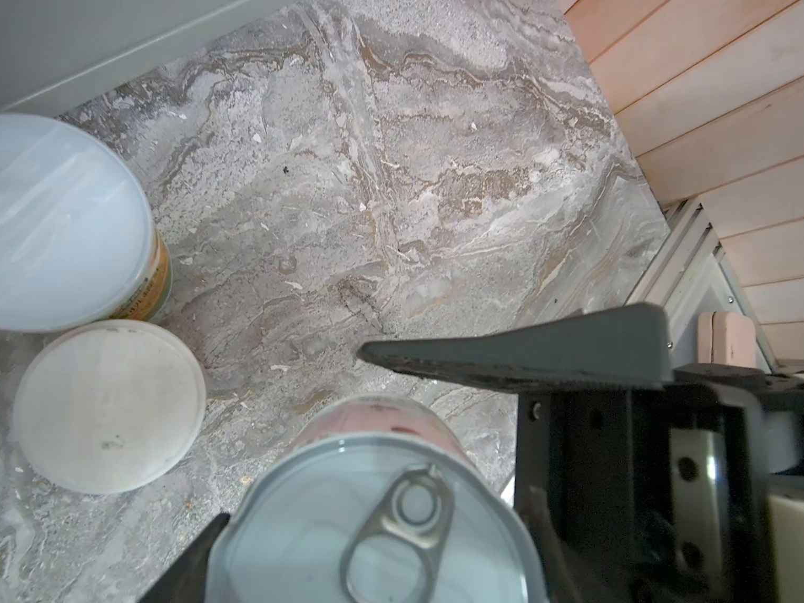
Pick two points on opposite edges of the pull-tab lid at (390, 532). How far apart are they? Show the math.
Actual span ≈ 6.5 cm
Endpoints: (224, 532), (527, 532)
Span in the image = 527 − 224 = 303 px
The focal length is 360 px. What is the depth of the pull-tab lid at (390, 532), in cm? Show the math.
Depth = focal length × actual span ÷ span in the image = 360 × 6.5 ÷ 303 = 7.7 cm
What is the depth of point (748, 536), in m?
0.086
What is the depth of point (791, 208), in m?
0.425
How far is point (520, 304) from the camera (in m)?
0.337
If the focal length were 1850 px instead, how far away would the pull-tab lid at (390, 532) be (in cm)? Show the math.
Depth = focal length × actual span ÷ span in the image = 1850 × 6.5 ÷ 303 = 39.7 cm
